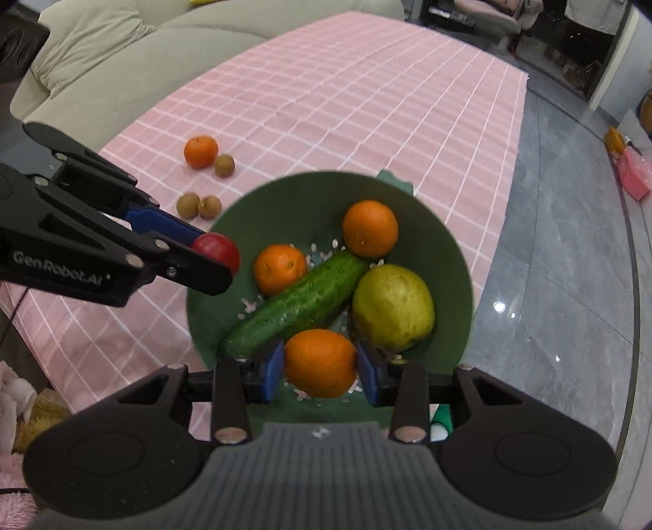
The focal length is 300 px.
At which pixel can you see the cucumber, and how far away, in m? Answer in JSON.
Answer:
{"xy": [298, 303], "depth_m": 0.208}

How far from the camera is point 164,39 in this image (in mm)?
613

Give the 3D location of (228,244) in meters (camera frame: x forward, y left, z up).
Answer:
(0.163, 0.053, 0.017)

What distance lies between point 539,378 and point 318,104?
0.81 m

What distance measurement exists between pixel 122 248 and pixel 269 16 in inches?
38.86

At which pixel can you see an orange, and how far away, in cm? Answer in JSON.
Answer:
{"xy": [320, 363], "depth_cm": 13.8}

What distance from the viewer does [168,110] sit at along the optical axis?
0.42m

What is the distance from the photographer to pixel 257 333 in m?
0.19

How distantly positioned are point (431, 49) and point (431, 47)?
0.03 metres

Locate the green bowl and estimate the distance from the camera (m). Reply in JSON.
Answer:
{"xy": [457, 261], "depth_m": 0.209}

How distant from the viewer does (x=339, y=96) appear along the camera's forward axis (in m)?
0.43

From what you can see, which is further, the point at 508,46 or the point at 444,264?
the point at 508,46

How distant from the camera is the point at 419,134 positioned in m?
0.39

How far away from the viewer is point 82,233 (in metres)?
0.08

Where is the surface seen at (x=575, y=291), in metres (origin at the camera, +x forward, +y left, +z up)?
(0.743, -0.820, -0.056)

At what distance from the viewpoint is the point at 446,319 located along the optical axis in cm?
20.8

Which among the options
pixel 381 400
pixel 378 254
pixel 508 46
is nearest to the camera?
pixel 381 400

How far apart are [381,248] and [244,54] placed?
0.58m

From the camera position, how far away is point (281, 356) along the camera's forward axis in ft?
0.44

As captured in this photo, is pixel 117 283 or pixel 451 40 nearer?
pixel 117 283
